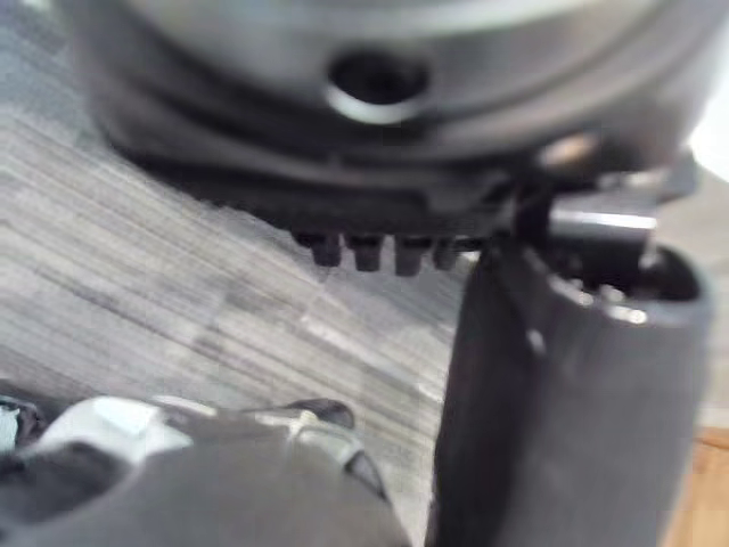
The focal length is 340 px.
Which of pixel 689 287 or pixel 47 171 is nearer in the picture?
pixel 689 287

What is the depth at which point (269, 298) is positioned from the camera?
57.8 cm

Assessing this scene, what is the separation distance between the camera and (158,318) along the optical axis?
53.5 centimetres

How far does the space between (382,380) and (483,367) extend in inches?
23.31

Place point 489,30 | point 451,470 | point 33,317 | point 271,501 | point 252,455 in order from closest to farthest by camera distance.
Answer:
1. point 489,30
2. point 451,470
3. point 271,501
4. point 252,455
5. point 33,317

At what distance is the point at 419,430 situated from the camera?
0.66m

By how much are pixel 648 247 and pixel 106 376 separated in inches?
26.08

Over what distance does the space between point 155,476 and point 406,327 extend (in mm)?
565

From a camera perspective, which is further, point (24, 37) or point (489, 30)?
point (24, 37)

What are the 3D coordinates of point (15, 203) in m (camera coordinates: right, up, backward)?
(-0.538, 0.131, -0.491)

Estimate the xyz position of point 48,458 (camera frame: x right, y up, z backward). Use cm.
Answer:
(-11.3, -5.7, -11.4)

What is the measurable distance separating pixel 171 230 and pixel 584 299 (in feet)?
2.04

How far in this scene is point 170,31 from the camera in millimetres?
43

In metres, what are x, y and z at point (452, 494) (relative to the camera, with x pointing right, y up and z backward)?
(0.015, -0.040, -0.067)

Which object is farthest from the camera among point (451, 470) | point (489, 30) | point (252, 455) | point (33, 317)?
point (33, 317)

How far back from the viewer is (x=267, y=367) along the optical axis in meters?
0.57

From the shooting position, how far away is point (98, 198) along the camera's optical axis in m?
0.52

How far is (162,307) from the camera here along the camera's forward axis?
21.10 inches

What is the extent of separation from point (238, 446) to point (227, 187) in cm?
10.8

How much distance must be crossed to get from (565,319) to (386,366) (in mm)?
603

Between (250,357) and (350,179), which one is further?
(250,357)

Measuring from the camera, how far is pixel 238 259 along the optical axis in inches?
22.26

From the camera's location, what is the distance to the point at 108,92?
52mm
